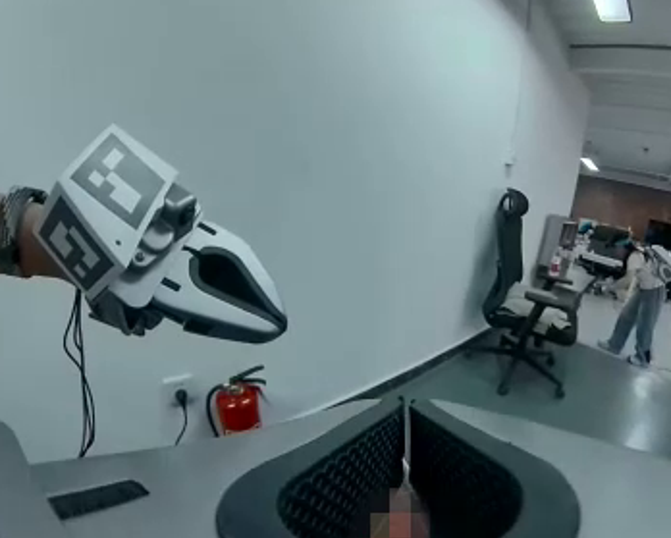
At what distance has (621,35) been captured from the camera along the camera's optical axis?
1.125m

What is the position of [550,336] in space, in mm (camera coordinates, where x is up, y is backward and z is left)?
(-375, -1246, -1105)

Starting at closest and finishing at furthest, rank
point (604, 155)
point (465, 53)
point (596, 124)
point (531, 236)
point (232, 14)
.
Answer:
point (232, 14), point (465, 53), point (531, 236), point (596, 124), point (604, 155)

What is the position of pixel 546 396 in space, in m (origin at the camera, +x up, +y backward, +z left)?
(-0.784, -1.357, -1.201)

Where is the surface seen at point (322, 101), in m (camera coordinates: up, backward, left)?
(0.509, -0.830, 0.056)

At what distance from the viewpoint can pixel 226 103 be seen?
0.704 meters

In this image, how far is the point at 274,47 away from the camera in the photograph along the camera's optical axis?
2.309 feet

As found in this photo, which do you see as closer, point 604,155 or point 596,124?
point 596,124

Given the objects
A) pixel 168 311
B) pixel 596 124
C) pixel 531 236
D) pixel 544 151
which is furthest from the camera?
pixel 596 124

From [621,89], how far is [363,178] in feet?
11.303

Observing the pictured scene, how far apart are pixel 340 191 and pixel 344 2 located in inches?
24.50

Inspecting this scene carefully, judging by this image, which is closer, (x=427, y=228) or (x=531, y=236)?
(x=427, y=228)

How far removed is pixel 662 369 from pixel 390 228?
3061 mm

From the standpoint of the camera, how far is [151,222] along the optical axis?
7.81 inches

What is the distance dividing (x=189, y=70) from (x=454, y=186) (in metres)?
1.136

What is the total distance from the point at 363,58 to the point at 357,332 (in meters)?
1.035

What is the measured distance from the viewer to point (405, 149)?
3.467 ft

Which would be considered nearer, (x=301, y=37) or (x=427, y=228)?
(x=301, y=37)

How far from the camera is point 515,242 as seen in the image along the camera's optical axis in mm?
1554

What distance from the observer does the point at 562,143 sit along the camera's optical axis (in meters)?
1.898

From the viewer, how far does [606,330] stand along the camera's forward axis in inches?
97.60

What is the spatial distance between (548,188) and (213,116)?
8.020 ft

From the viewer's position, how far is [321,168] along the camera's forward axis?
0.906 metres
